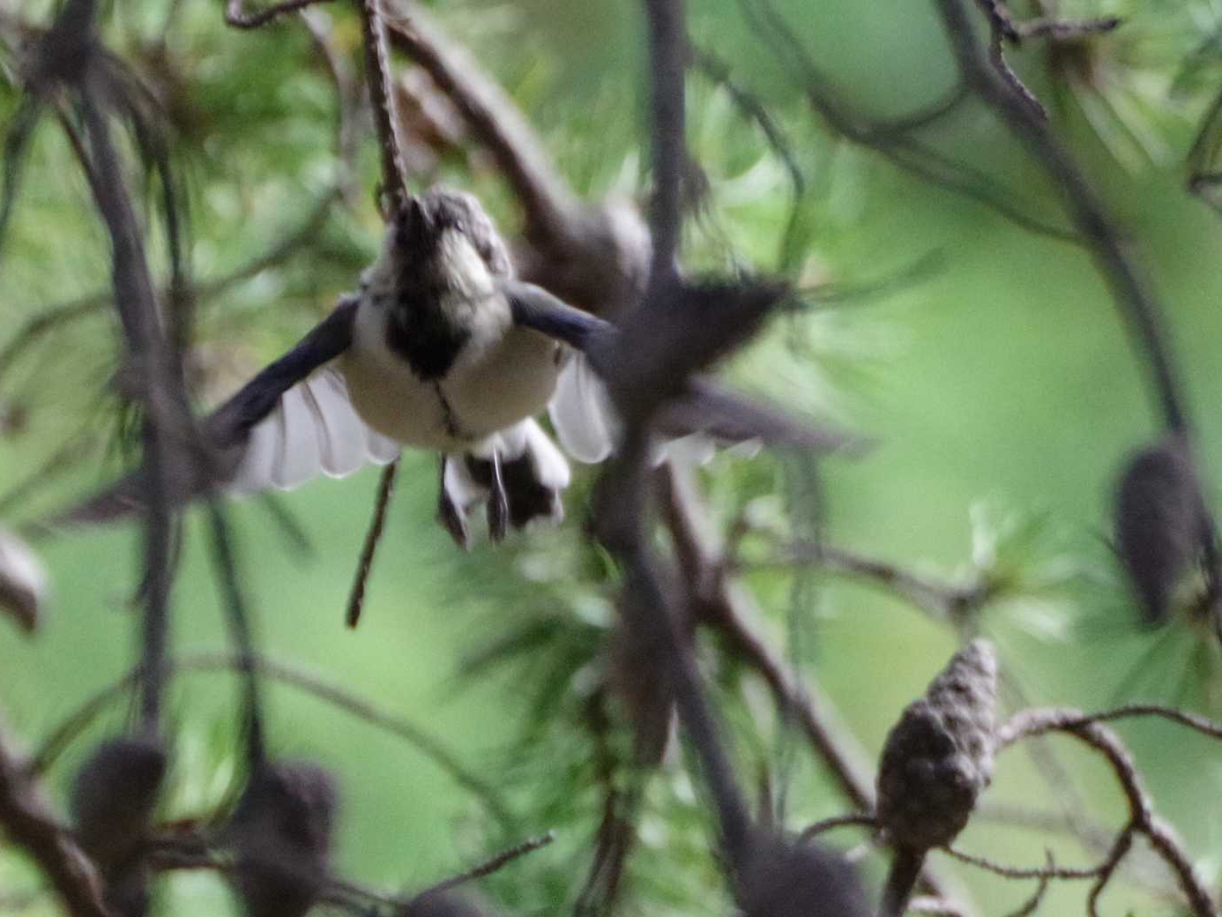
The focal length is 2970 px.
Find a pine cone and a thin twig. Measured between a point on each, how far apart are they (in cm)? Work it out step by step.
Pine cone: pixel (941, 753), depth ≈ 55.1 cm
Thin twig: pixel (370, 544), depth ≈ 57.3 cm
Gap in the image plane ≈ 11.2 cm
Depth gap = 57.3 - 55.1 = 2.2 cm
Total distance = √(gap in the image plane² + depth gap²) = √(11.2² + 2.2²) = 11.4 cm
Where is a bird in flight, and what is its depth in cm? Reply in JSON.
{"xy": [437, 386], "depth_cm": 64.2}
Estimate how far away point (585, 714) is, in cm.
85.3
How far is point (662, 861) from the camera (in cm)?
83.7
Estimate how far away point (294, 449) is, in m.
0.735
